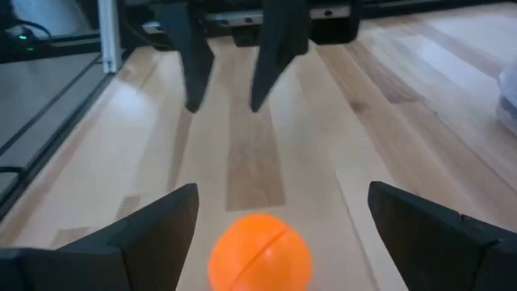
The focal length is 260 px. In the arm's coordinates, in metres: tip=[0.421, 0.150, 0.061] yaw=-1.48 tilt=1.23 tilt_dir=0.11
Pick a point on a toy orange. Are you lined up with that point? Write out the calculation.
Toy orange: pixel (261, 259)
Going straight down, the gripper lands at: (285, 232)
Offset right in the image ≈ -0.012 m
Offset up in the image ≈ -0.016 m
Image right, in the arm's axes = (cos(yaw), sin(yaw)) = (cos(-1.48), sin(-1.48)) = (0.091, -0.996)
Image up, in the arm's axes = (-sin(yaw), cos(yaw)) = (0.996, 0.091)
Move = offset right × image right + offset up × image up = -0.012 × (0.091, -0.996) + (-0.016) × (0.996, 0.091) = (-0.017, 0.010) m
New position = tip + move = (0.421, 0.150) + (-0.017, 0.010) = (0.404, 0.160) m
Distance to move = √((-0.017)² + 0.010²) = 0.01972 m
Lined up (within 0.02 m)? 0.01972 < 0.02, so yes
